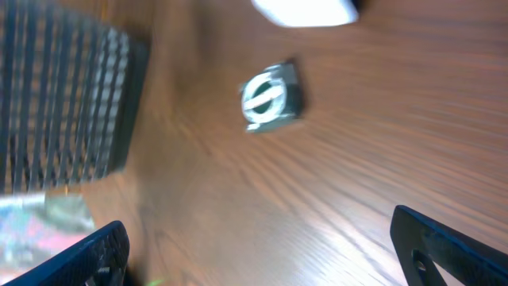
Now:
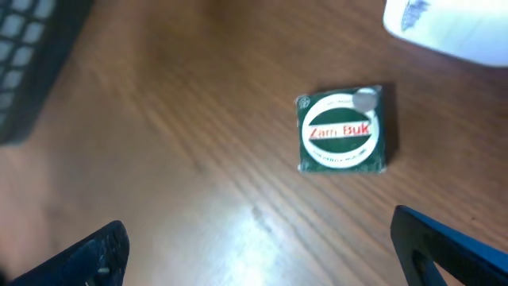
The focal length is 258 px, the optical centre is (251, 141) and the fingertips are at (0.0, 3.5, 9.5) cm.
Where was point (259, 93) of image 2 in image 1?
[230, 91]
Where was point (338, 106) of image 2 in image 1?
[262, 82]
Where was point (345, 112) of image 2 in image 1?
[266, 85]
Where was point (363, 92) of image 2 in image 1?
[270, 68]
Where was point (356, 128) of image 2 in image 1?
[274, 92]
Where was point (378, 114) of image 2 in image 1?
[284, 78]
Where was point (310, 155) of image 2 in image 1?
[252, 119]
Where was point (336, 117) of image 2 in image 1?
[262, 89]
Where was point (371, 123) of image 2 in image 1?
[282, 86]
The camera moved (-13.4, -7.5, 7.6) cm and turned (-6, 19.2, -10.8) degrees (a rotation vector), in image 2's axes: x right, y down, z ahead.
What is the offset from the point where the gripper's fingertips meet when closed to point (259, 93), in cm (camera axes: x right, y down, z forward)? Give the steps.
Same point in image 1: (230, 91)
Lens distortion: small
Corrected for the turn = (230, 91) rotated by (6, -19.2, 10.8) degrees = (150, 44)
Shift in x = 150 − 259 = -109 px
Pixels from centre = 150 − 251 = -101 px
Depth = (focal length × move right − pixels from centre × move ahead) / shift = (258 × (-13.4) − (-101) × 7.6) / (-109) = (-3457.2 − (-767.6)) / (-109) = -2689.6 / (-109) = 24.7 cm
Right of the camera = (x − centre x) × depth / focal length = (259 − 251) × 24.7 / 258 = 0.8 cm
Down from the camera = (y − centre y) × depth / focal length = (93 − 141) × 24.7 / 258 = -4.6 cm
From the fingertips = (right, down, depth) − fingertips = (0.8, -4.6, 24.7) − (0.0, 3.5, 9.5) = (0.8, -8.1, 15.2) cm
Between the fingers? no
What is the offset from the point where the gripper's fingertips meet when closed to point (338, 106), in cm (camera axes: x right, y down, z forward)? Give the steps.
Same point in image 1: (262, 82)
Lens distortion: small
Corrected for the turn = (262, 82) rotated by (6, -19.2, 10.8) degrees = (187, 45)
Shift in x = 187 − 338 = -151 px
Pixels from centre = 187 − 251 = -64 px
Depth = (focal length × move right − pixels from centre × move ahead) / shift = (258 × (-13.4) − (-64) × 7.6) / (-151) = (-3457.2 − (-486.4)) / (-151) = -2970.8 / (-151) = 19.7 cm
Right of the camera = (x − centre x) × depth / focal length = (338 − 251) × 19.7 / 258 = 6.6 cm
Down from the camera = (y − centre y) × depth / focal length = (106 − 141) × 19.7 / 258 = -2.7 cm
From the fingertips = (right, down, depth) − fingertips = (6.6, -2.7, 19.7) − (0.0, 3.5, 9.5) = (6.6, -6.2, 10.2) cm
Between the fingers? no
